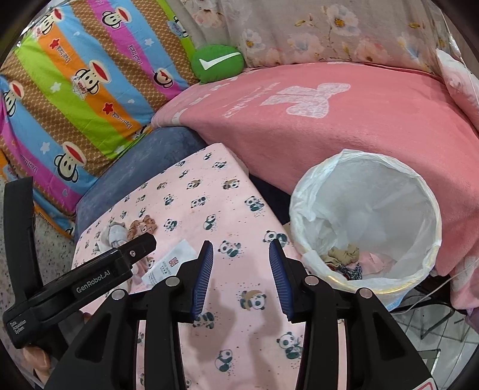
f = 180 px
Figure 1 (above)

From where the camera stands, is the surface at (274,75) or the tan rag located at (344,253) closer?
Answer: The tan rag located at (344,253).
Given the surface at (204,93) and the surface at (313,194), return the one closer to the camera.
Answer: I'd say the surface at (313,194).
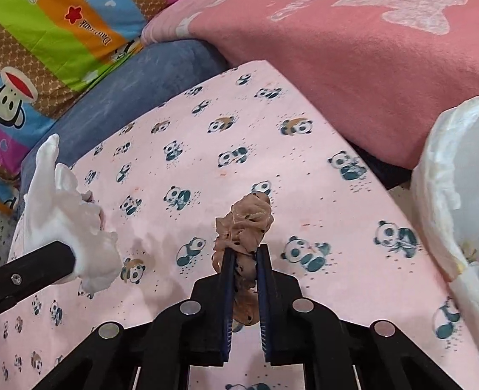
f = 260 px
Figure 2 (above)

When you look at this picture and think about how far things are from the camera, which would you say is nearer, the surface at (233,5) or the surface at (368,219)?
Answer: The surface at (368,219) is closest.
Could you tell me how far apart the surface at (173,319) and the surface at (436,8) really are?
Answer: Roughly 20.1 inches in a straight line.
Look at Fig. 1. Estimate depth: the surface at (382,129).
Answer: I'd say 10.4 inches.
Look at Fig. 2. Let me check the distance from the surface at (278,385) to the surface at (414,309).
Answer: That's roughly 4.0 inches.
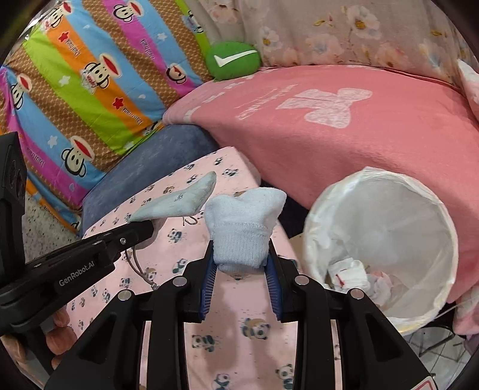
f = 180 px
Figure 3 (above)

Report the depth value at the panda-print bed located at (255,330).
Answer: The camera is 7.2 inches from the panda-print bed located at (255,330).
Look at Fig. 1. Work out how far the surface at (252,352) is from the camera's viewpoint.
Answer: Close to 6.4 inches.
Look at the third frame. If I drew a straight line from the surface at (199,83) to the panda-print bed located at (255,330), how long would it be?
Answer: Roughly 49.1 inches in a straight line.
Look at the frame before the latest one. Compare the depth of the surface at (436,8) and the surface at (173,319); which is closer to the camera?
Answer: The surface at (173,319) is nearer the lens.
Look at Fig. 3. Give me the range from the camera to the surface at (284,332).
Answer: The surface at (284,332) sits about 6.7 inches away.
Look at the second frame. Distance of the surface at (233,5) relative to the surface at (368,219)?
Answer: It's about 24.7 inches.
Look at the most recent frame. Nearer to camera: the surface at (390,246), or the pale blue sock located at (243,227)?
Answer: That's the pale blue sock located at (243,227).
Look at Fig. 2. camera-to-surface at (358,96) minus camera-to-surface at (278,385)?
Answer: Just about 8.9 inches.
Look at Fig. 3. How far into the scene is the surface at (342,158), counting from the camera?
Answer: 12.1 inches from the camera.
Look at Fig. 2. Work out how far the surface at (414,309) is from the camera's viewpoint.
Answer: Close to 5.1 inches.
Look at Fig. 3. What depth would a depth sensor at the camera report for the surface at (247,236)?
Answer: The depth is 3.3 inches.
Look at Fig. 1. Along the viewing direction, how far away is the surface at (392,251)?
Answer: Roughly 11.7 inches.
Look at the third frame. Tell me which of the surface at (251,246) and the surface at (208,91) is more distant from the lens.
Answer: Farther: the surface at (208,91)
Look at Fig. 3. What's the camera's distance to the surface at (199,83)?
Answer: Its depth is about 39.0 inches.
